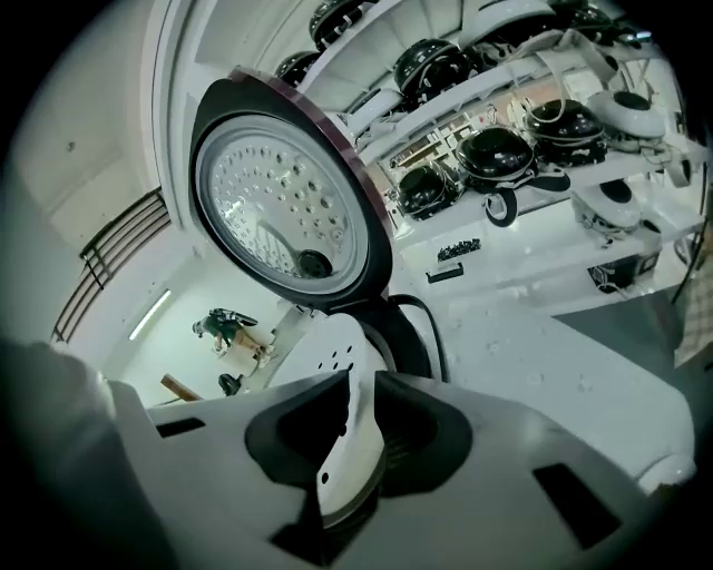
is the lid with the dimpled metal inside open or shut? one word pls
open
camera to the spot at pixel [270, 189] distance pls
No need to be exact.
143mm.
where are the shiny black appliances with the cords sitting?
they're sitting on the white shelves.
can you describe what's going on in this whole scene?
a gripper is in front of an appliance that looks like a rice cooker, with a dimpled metal panel inside its lid. white shelves behind it hold lots of black and white appliances with cords. off to the left there's a person in the background and a dark railing along a pale wall.
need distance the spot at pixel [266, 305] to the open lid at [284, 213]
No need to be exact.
4438mm.
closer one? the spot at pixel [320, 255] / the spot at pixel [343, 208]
The spot at pixel [343, 208].
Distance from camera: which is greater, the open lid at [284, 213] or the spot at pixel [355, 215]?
The open lid at [284, 213].
